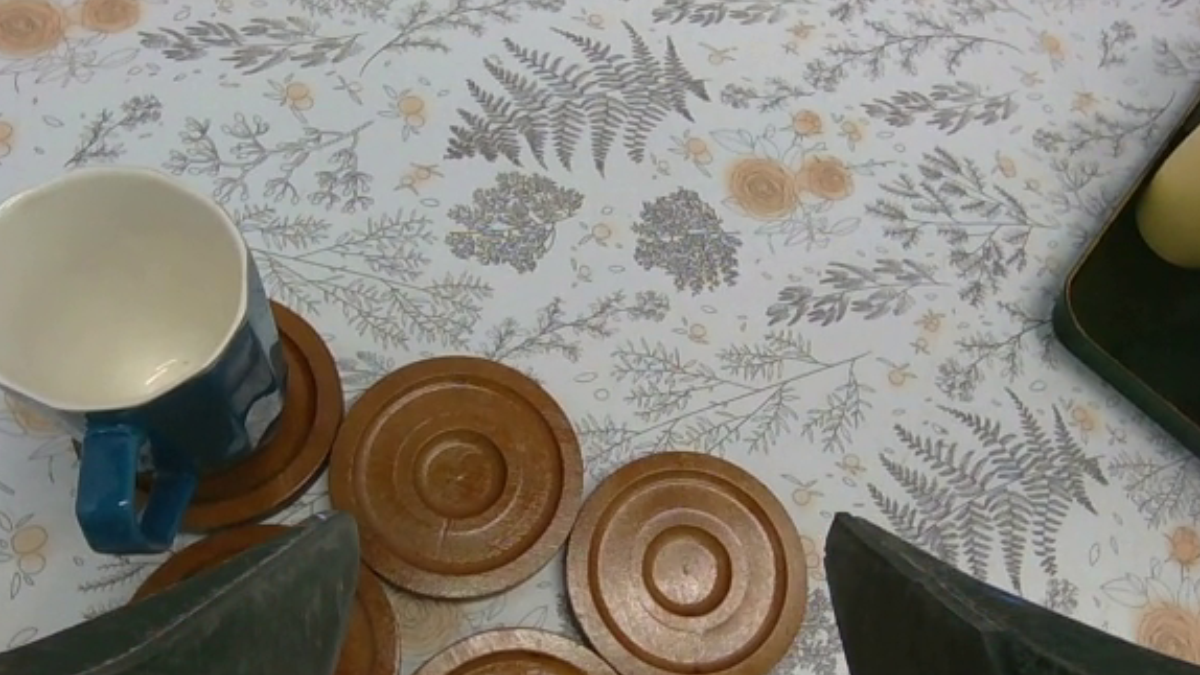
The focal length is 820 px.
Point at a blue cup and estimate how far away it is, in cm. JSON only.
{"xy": [111, 301], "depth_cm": 28.3}
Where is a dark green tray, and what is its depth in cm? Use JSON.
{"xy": [1163, 331], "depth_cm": 46.0}
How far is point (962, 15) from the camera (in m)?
0.53
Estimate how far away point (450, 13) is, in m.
0.45
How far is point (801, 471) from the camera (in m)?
0.40
